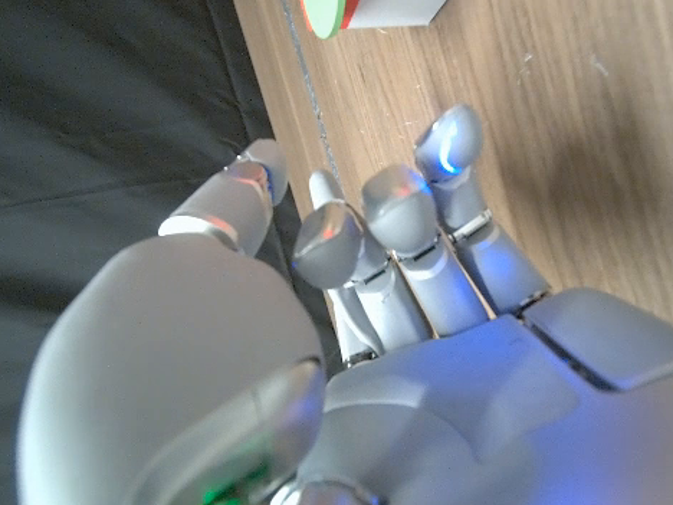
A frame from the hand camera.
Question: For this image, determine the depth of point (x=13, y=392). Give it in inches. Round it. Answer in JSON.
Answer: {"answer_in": 22}

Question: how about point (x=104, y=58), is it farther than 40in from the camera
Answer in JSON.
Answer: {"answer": false}

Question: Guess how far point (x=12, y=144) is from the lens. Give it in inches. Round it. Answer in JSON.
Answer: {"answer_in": 23}

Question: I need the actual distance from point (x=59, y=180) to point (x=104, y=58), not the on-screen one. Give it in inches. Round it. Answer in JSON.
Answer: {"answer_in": 8}

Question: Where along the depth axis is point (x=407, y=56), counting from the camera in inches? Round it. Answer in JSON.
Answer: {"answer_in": 9}

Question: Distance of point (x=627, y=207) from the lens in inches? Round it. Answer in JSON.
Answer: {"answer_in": 5}

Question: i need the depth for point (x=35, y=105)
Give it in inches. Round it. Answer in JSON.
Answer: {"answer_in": 23}

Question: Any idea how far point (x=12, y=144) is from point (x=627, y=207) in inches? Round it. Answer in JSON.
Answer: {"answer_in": 31}

